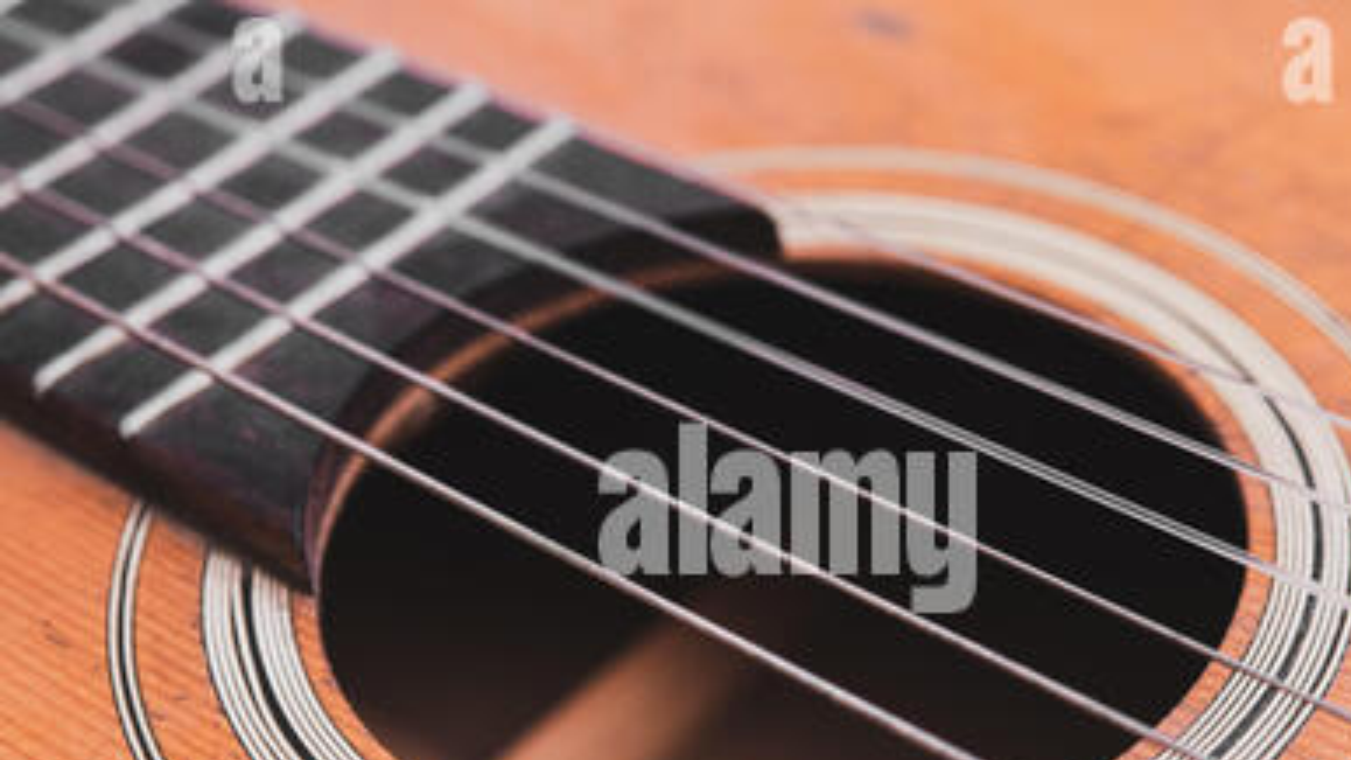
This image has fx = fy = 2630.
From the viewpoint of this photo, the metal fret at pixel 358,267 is 246 mm away.
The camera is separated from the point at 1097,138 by 267 mm.
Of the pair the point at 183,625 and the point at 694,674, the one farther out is the point at 694,674.
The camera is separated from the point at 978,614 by 278 mm.
